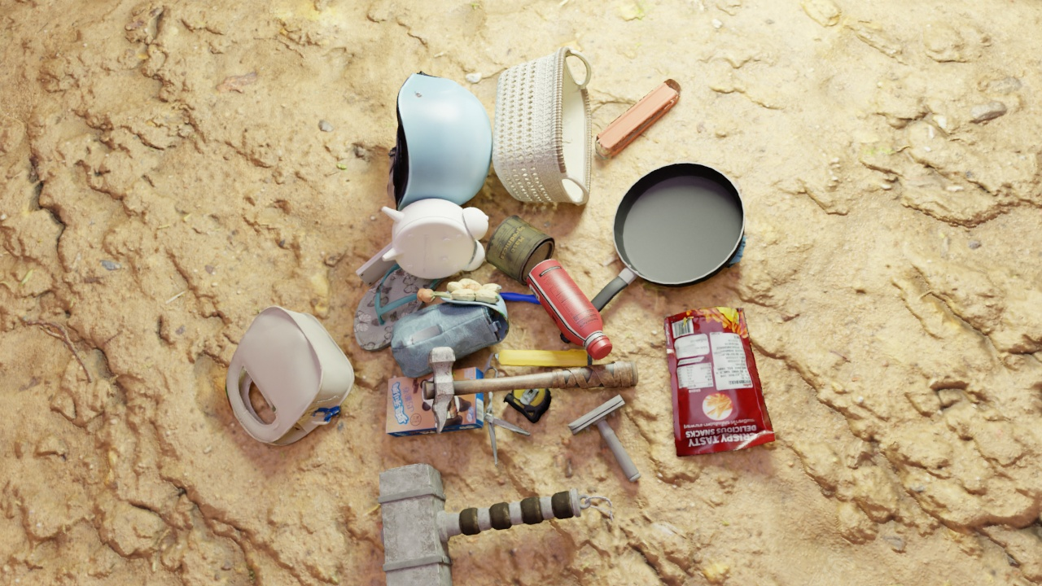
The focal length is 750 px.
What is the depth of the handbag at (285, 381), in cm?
118.5
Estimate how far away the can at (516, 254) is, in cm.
119.0
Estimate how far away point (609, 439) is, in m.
1.054
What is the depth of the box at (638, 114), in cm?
127.6
